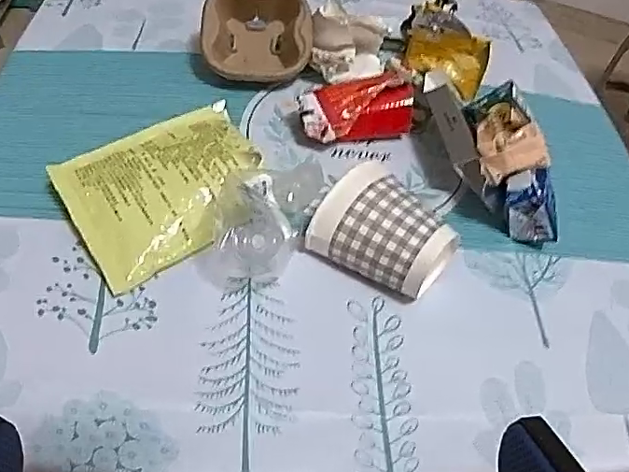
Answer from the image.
Exchanging the checked paper cup with the pulp cup carrier, does the pulp cup carrier travel toward the image's left or right side?
A) left B) right
Answer:
B
Taking horizontal pixel position as a number rising toward the right, does the wrappers score higher than the checked paper cup?
A) no B) yes
Answer:
B
If this photo were rotated 180 degrees, would the wrappers end up to the right or left of the pulp cup carrier?
A) right B) left
Answer:
B
To make the pulp cup carrier as far from the camera as the checked paper cup, which way would the pulp cup carrier need to move, toward the camera or away from the camera?
A) toward the camera B) away from the camera
Answer:
A
If the checked paper cup gets picked up only if it is not farther from the camera than the pulp cup carrier, does the checked paper cup get picked up?
A) no B) yes
Answer:
B
